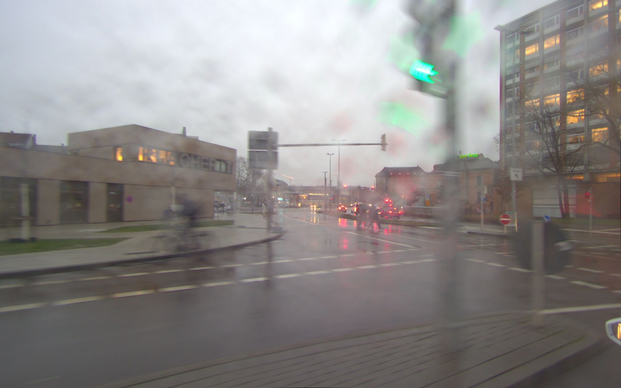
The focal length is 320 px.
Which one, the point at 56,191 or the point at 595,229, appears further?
the point at 595,229

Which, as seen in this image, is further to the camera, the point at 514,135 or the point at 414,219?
the point at 414,219

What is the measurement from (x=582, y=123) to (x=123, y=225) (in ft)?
228

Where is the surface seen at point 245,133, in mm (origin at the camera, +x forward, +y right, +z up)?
(20175, -4233, 3817)

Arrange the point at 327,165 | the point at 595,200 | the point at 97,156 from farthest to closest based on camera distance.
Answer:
the point at 327,165
the point at 595,200
the point at 97,156

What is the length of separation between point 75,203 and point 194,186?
10692mm

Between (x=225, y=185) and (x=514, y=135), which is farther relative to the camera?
(x=225, y=185)

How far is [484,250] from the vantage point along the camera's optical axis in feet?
60.9

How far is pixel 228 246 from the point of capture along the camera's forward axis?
1114 cm

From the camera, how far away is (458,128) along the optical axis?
2924 millimetres

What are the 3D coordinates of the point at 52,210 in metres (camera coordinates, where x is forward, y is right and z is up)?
(20.52, -16.78, -0.89)

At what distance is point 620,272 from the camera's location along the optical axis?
716 cm

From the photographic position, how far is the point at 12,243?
1237 cm

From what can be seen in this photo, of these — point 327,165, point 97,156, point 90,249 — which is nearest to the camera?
point 90,249

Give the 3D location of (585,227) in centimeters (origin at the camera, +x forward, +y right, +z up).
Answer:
(2671, 2290, -252)

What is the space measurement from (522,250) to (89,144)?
3302 centimetres

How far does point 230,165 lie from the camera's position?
3648cm

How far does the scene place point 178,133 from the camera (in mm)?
29584

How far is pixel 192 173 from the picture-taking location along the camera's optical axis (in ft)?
102

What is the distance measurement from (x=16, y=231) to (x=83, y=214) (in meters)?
6.65

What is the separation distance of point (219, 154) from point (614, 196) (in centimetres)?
4827

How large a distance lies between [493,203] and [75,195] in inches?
1069

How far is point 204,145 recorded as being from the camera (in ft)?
107
